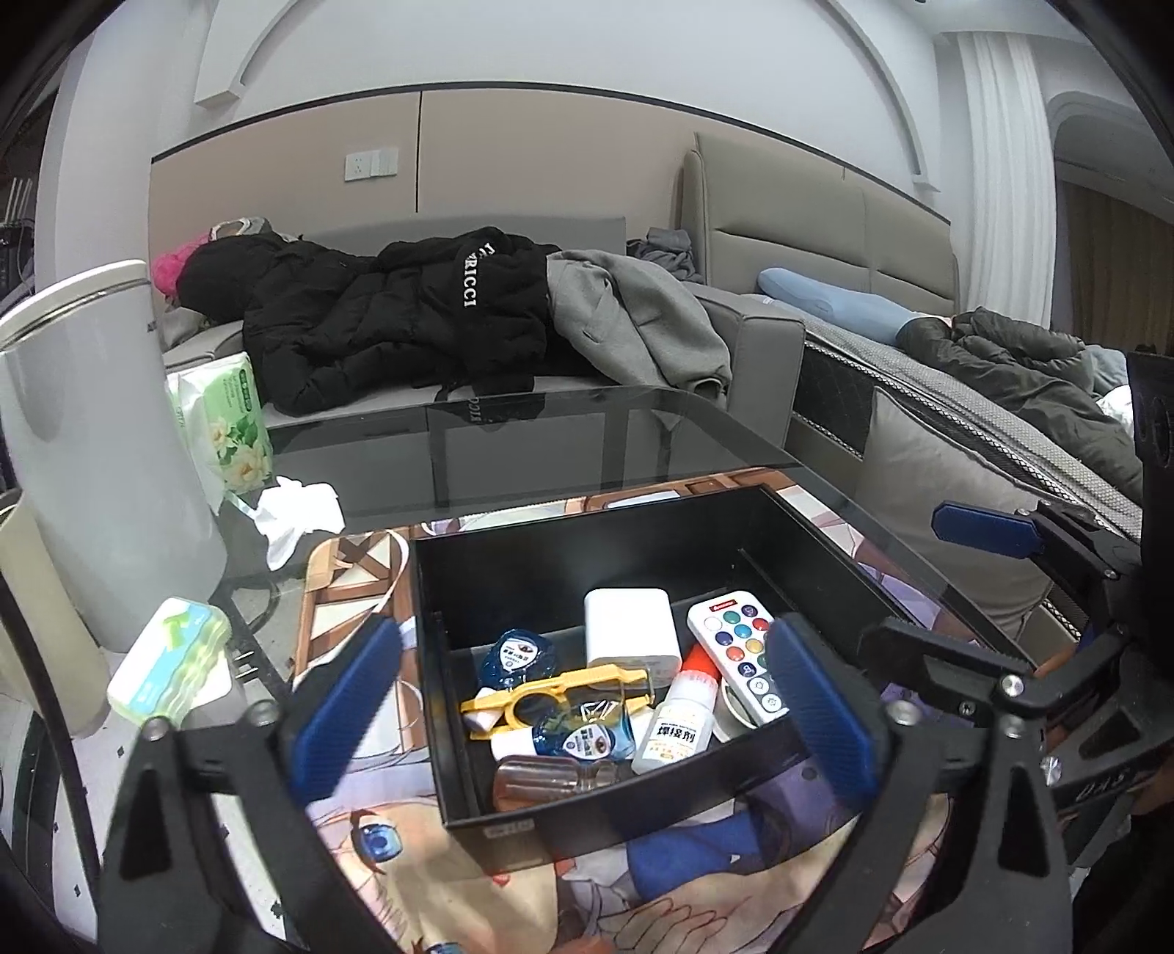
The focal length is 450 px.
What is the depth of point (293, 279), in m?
0.765
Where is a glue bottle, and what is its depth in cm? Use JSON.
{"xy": [682, 726], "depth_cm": 15.5}
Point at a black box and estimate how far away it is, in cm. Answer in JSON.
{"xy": [478, 584], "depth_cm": 19.4}
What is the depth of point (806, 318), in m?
1.047
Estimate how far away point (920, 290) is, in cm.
163.4
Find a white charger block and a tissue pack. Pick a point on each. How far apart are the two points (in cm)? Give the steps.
White charger block: at (629, 624), depth ≈ 19.9 cm
Tissue pack: at (213, 398), depth ≈ 27.1 cm
Offset in the image plane ≈ 35.0 cm
Depth offset = 27.1 - 19.9 = 7.2 cm
Straight-line distance = √(offset in the image plane² + depth offset²) = √(35.0² + 7.2²) = 35.7 cm
